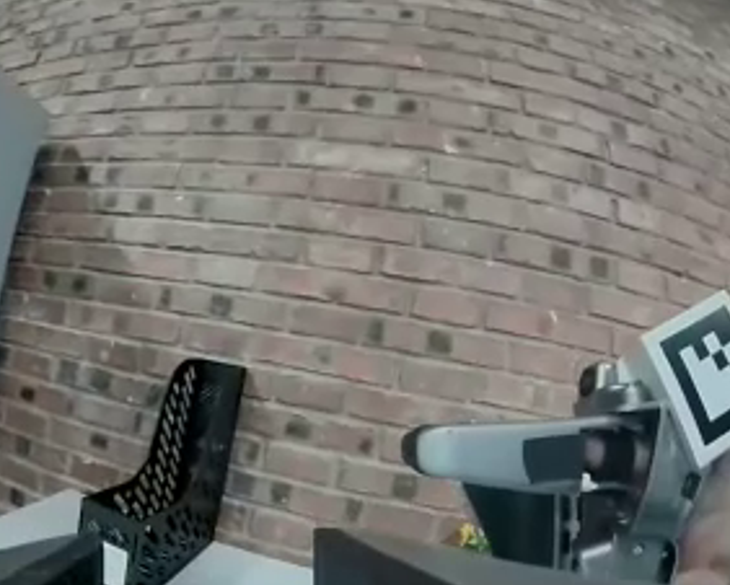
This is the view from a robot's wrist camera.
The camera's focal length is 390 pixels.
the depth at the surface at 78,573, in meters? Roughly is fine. approx. 0.05 m
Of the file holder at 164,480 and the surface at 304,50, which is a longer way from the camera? the surface at 304,50
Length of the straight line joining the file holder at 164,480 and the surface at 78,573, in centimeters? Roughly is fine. approx. 55 cm
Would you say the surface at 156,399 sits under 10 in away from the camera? no
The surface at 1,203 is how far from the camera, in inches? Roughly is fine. approx. 19 in
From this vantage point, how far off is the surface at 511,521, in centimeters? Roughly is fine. approx. 21 cm
